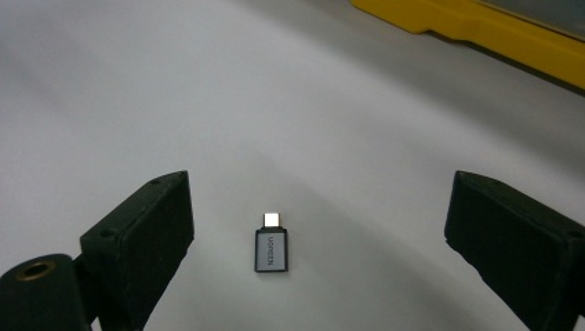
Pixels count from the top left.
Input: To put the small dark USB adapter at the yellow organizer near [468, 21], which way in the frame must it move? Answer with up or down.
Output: up
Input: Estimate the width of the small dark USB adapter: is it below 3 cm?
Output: Yep
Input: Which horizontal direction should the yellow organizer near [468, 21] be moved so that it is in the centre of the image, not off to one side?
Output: left
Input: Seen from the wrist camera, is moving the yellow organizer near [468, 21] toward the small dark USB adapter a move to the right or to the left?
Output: left
